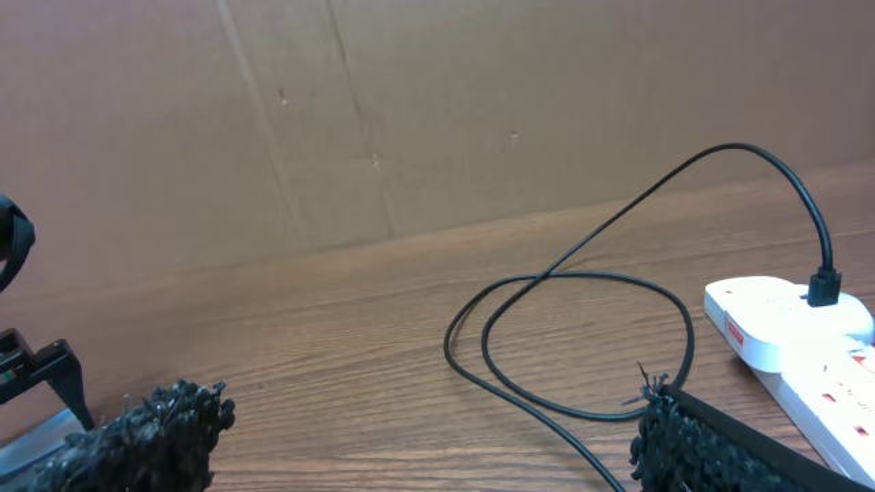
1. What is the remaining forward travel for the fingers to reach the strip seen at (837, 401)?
11.6 centimetres
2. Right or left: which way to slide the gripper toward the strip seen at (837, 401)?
right
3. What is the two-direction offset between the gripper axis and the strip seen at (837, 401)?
22.3 centimetres right and 11.0 centimetres down
